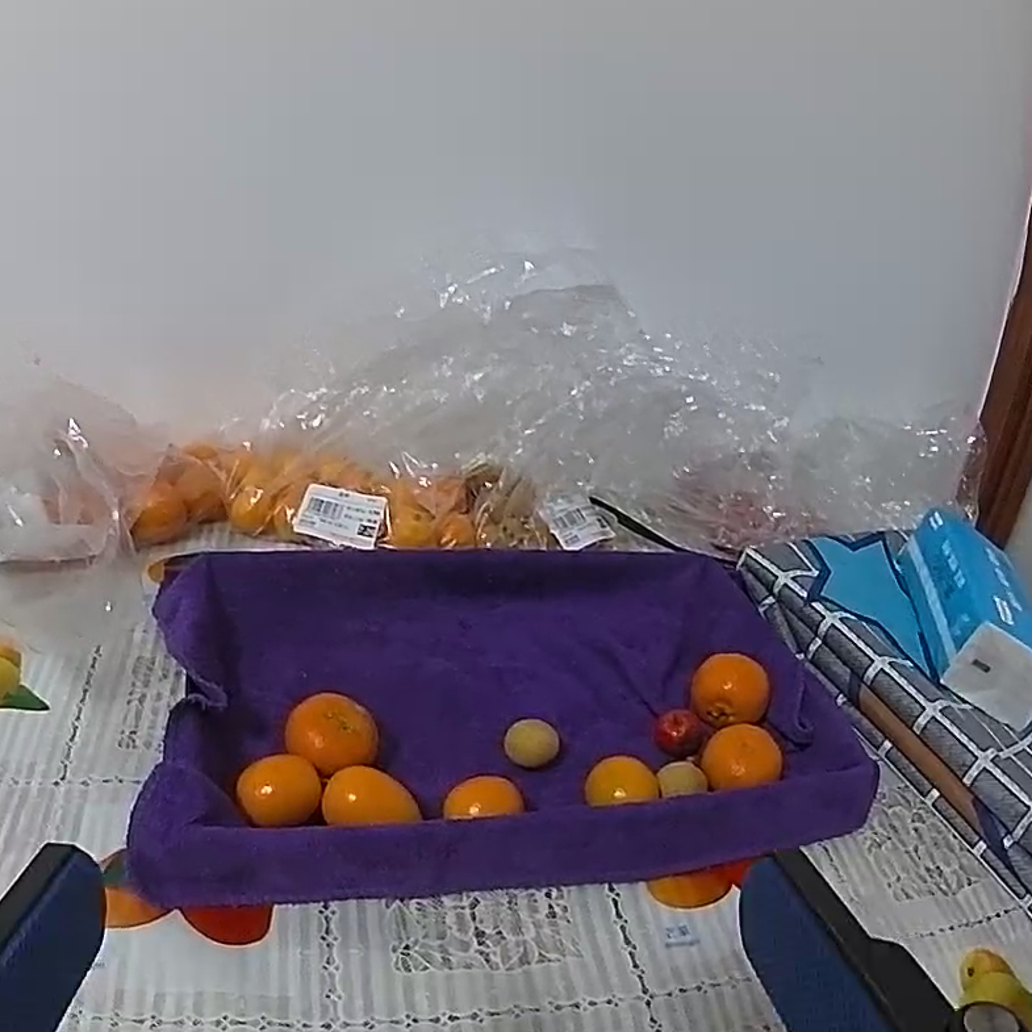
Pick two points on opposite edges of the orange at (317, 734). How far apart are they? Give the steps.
True span ≈ 4.2 cm
Opposite edges: (284, 734), (377, 734)
Span in the image = 377 - 284 = 93 px
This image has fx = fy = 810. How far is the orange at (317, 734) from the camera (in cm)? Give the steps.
Distance = focal length * true span / span in the image = 810 * 4.2 / 93 = 36.6 cm
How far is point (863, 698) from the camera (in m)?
0.424
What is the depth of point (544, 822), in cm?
31.8
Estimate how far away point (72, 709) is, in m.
0.387
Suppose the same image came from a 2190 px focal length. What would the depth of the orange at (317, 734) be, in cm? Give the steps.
Distance = focal length * true span / span in the image = 2190 * 4.2 / 93 = 98.9 cm
